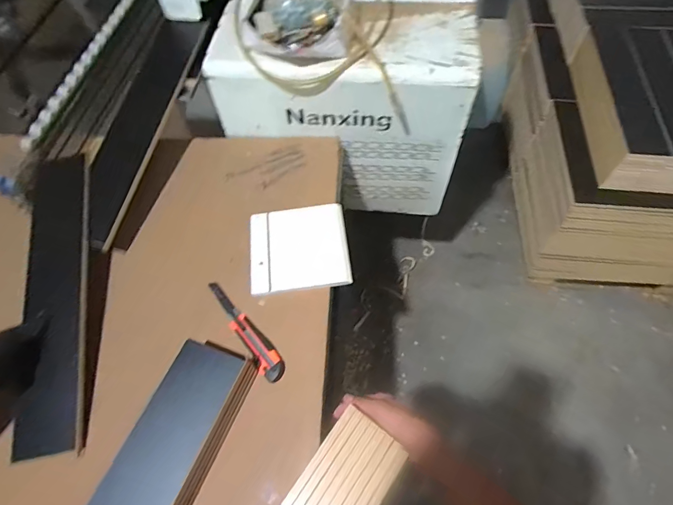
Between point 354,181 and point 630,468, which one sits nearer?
point 354,181

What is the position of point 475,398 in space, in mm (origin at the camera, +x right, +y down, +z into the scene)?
(506, 529, 1411)

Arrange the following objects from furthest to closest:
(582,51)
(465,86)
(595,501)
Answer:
(582,51)
(595,501)
(465,86)

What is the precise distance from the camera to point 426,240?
5.943 ft

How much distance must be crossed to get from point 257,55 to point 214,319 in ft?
2.044

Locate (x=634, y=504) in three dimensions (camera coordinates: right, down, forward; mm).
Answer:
(936, 791, 1220)

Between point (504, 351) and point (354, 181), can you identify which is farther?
point (504, 351)

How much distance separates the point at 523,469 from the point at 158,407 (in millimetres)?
1303

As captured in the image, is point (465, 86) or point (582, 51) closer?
point (465, 86)

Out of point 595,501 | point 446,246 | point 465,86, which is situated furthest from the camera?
point 446,246

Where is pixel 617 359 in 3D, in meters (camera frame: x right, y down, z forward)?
(1.095, 0.414, 1.515)

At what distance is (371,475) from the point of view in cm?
50.8

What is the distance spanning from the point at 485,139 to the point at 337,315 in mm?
1057

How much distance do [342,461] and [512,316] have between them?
4.137 feet

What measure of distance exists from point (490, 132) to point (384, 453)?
163.6 centimetres

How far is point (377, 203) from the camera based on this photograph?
1.192 m

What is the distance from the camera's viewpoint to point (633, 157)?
3.642ft

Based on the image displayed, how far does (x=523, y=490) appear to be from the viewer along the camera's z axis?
1350 mm

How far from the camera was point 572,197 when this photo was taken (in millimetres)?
1233

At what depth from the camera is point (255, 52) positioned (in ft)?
2.698

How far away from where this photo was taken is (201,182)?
2.984ft

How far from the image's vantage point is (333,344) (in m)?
1.564

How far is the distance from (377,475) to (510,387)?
1.076 meters
